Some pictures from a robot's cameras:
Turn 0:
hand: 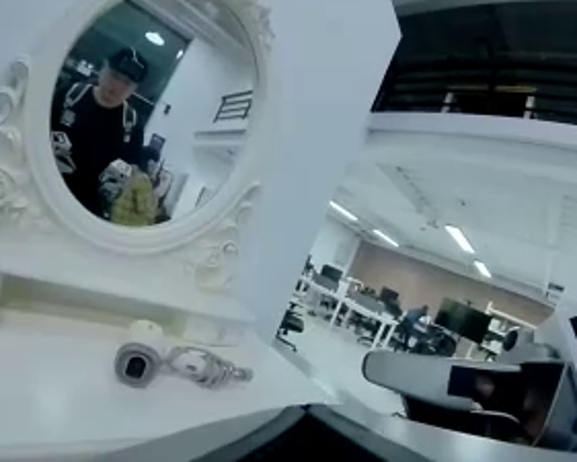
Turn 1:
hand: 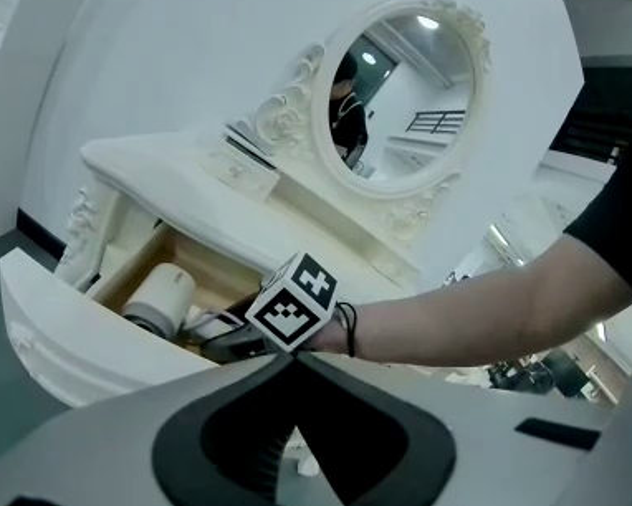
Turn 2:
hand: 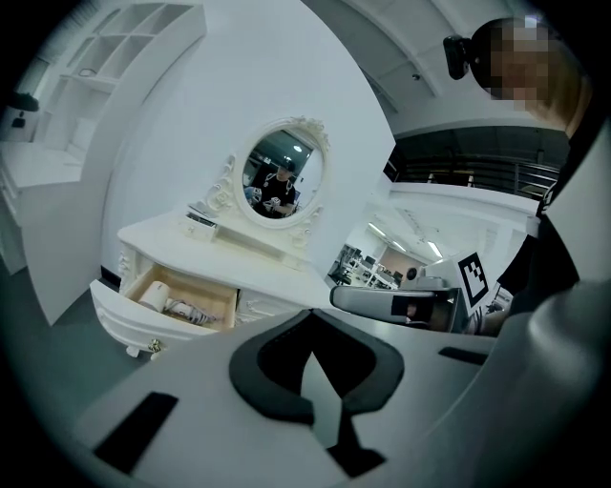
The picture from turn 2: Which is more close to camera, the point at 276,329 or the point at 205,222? point at 276,329
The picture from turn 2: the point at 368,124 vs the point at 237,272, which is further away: point at 368,124
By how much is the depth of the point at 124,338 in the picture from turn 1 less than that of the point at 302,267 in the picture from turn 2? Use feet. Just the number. 2.3
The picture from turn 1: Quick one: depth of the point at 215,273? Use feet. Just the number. 1.5
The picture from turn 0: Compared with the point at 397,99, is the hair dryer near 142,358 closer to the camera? yep
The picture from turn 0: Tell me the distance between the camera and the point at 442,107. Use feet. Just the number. 10.6
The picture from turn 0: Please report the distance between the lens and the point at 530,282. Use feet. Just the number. 15.5
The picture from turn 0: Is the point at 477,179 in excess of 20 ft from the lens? nope
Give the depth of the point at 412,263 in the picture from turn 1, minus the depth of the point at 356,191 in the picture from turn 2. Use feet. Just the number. -0.6
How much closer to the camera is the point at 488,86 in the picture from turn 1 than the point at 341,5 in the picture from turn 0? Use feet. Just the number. 0.7
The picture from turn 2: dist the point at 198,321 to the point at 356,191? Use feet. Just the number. 3.7
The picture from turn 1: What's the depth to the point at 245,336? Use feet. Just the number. 1.0
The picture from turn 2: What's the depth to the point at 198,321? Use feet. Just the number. 1.1
